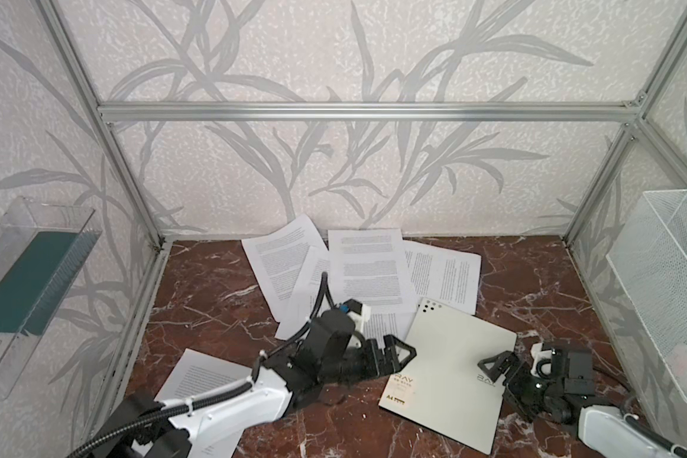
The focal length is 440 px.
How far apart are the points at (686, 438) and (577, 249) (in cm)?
56.5
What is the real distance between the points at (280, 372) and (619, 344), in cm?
89.7
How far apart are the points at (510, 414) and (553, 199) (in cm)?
61.7
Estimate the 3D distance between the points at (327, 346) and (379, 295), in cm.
47.5
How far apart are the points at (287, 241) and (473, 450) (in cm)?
71.6
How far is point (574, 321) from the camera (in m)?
1.071
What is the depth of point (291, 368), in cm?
64.9
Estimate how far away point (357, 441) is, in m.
0.880
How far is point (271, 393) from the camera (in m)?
0.580
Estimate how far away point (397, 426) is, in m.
0.897
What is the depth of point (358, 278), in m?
1.152
